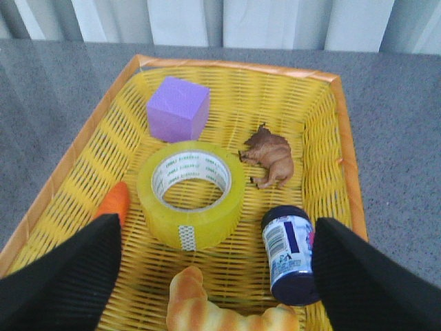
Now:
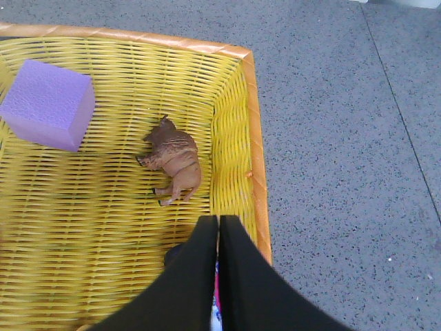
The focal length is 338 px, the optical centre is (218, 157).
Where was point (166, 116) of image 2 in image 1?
[263, 125]
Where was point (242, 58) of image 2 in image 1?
[330, 81]
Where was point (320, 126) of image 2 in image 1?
[409, 144]
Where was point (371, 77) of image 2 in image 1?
out of view
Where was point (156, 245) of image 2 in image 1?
[253, 220]
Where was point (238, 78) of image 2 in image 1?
[327, 97]
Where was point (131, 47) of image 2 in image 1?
[239, 75]
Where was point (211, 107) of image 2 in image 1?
[303, 124]
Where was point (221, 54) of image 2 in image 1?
[312, 78]
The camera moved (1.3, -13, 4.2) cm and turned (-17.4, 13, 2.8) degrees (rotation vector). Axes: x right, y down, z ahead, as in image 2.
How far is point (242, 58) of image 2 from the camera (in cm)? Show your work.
In image 1: (330, 81)
Lens distortion: small
Corrected for the turn = (330, 81) rotated by (17.4, -13, -2.8) degrees = (251, -36)
Parallax in y = -36 - 58 = -94 px
Pixels from centre = -36 - 157 = -193 px
Depth = (focal length × move down - pixels from centre × move ahead) / parallax = (338 × (-13) - (-193) × 4.2) / (-94) = (-4394 - (-810.6)) / (-94) = -3583.4 / (-94) = 38.1 cm
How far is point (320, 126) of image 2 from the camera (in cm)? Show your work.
In image 1: (409, 144)
Lens distortion: small
Corrected for the turn = (409, 144) rotated by (17.4, -13, -2.8) degrees = (322, 35)
Parallax in y = 35 - 126 = -91 px
Pixels from centre = 35 - 157 = -122 px
Depth = (focal length × move down - pixels from centre × move ahead) / parallax = (338 × (-13) - (-122) × 4.2) / (-91) = (-4394 - (-512.4)) / (-91) = -3881.6 / (-91) = 42.7 cm
